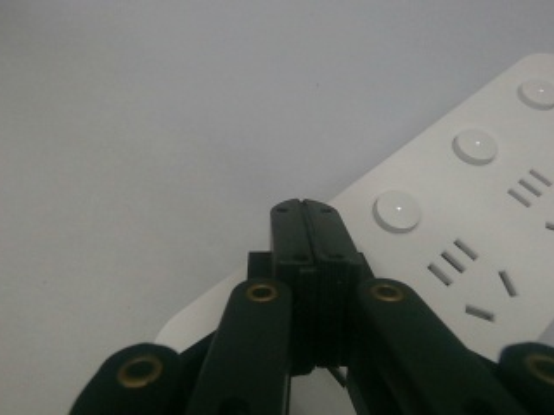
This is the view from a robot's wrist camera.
| farther target (the spot at (198, 220), the white power strip seen at (499, 199)) | The spot at (198, 220) |
| nearer the camera, the spot at (94, 365) or the spot at (402, 108) | The spot at (94, 365) |
| the spot at (485, 251) depth | 0.12 m |
| depth reading for the spot at (265, 153) | 0.17 m |
| the spot at (94, 365) to the white power strip seen at (499, 199) dist | 0.15 m |
| farther from lens, the spot at (371, 80) or the spot at (83, 369) | The spot at (371, 80) |
| dist the spot at (83, 369) to the spot at (485, 251) | 0.14 m |
